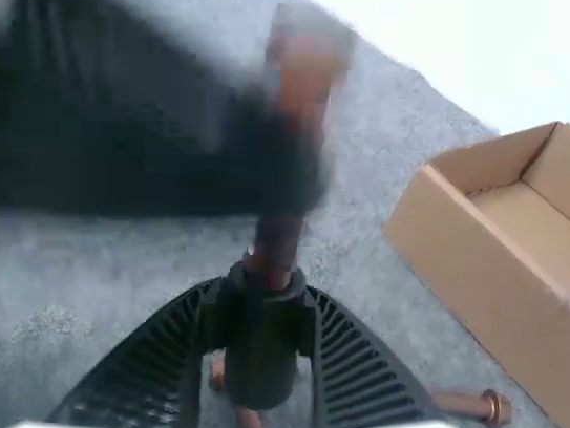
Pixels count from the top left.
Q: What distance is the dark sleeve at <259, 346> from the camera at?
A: 12.1 cm.
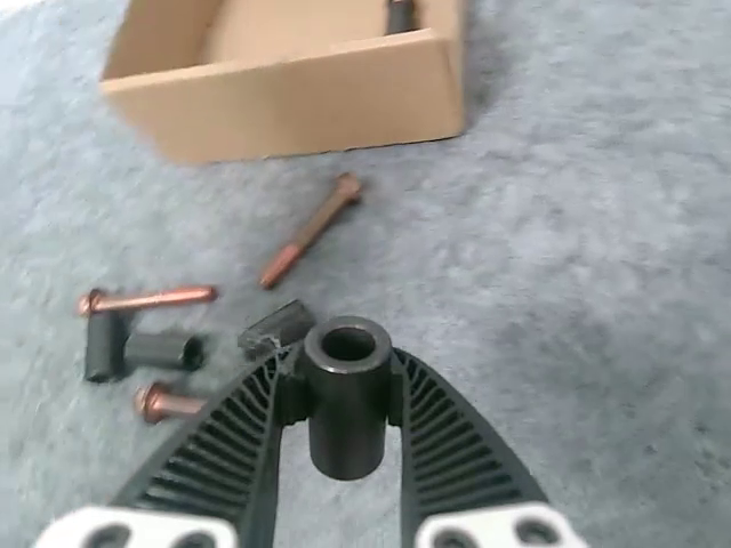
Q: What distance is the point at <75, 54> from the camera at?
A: 41.8 cm.
